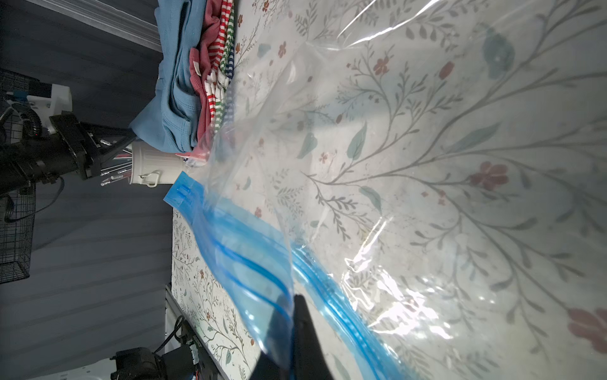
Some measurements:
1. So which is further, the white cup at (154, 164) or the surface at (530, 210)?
The farther one is the white cup at (154, 164).
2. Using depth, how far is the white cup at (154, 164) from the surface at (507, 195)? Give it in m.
I get 0.549 m.
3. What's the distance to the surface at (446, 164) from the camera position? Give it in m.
It's roughly 0.137 m from the lens.
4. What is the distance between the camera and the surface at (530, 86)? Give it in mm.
About 111 mm.
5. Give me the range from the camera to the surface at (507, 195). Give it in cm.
I'd estimate 11.7 cm.
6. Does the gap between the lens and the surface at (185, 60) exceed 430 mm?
no
